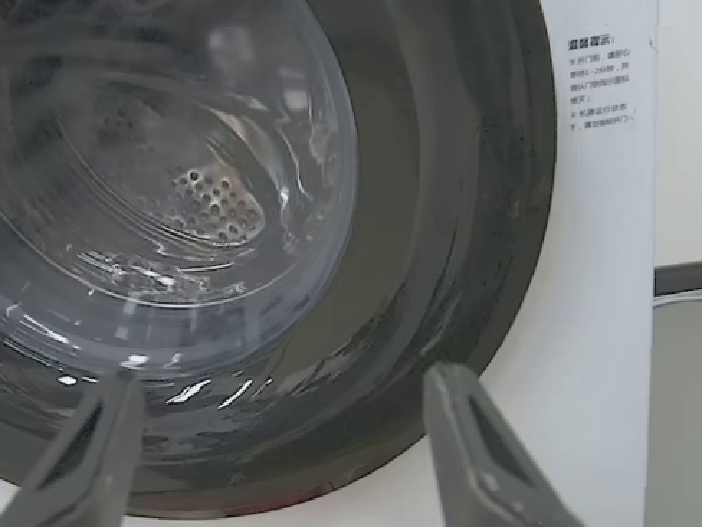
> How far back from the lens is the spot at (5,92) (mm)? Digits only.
417
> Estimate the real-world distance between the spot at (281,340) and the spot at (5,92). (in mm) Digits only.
226
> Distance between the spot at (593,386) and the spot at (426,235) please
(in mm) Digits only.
164
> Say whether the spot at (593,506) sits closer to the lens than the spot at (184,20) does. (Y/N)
N.
